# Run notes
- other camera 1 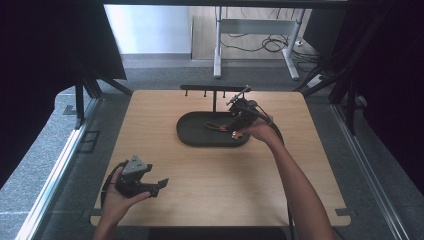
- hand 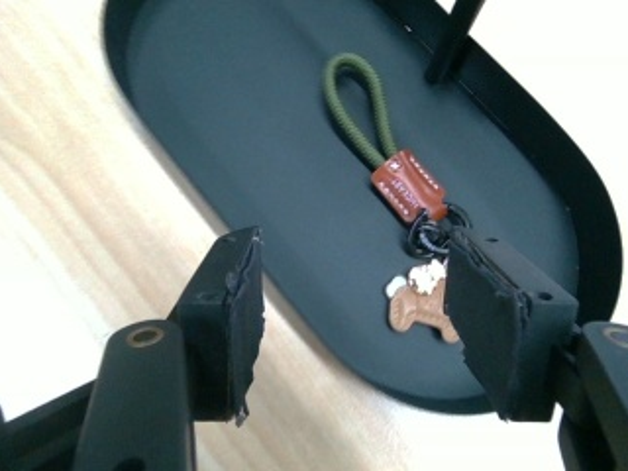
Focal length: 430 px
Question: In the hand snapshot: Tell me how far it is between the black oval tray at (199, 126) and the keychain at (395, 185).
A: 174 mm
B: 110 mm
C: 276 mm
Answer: B

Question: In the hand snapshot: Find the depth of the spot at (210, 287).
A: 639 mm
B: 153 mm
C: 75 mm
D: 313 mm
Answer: C

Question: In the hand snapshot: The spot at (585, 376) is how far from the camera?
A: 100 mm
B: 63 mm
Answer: B

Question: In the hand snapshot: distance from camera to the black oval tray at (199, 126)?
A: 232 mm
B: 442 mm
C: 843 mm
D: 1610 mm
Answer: A

